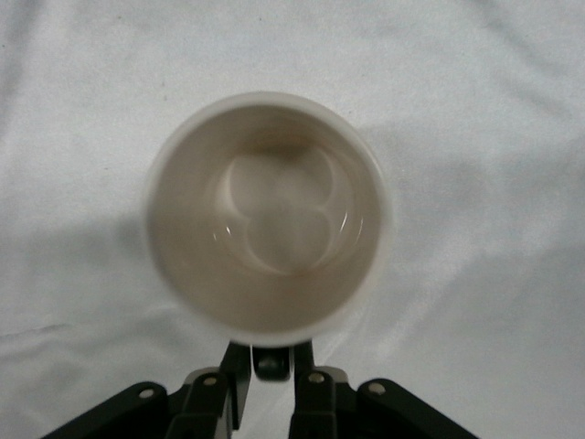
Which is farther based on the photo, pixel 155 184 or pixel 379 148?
pixel 379 148

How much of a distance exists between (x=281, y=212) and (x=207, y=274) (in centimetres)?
5.6

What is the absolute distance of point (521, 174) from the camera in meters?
0.204

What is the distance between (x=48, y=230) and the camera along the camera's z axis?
0.754 ft

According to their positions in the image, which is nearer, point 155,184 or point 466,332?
point 155,184

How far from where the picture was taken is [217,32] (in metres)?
0.205

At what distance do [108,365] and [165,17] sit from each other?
227 mm

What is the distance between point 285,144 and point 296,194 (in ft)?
0.094

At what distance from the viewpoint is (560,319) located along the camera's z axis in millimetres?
215

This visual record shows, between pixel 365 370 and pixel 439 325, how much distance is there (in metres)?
0.056

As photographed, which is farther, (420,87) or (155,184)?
(420,87)

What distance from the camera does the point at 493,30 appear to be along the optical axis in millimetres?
194

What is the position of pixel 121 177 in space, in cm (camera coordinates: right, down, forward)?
(-11.0, -2.7, 22.2)

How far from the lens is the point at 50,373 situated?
0.244 meters

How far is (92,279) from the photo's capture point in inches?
9.15

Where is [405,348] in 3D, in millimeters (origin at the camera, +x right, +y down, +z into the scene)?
(71, 82, 226)

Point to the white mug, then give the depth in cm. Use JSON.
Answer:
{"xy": [267, 219], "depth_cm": 20.7}

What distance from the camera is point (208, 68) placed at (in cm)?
20.9
